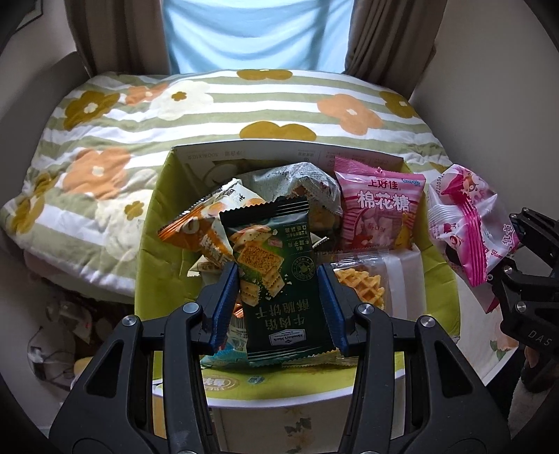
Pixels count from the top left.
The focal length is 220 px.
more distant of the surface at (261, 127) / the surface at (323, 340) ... surface at (261, 127)
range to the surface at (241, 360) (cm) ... 17.9
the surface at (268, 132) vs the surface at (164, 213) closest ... surface at (164, 213)
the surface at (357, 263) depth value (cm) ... 21.0
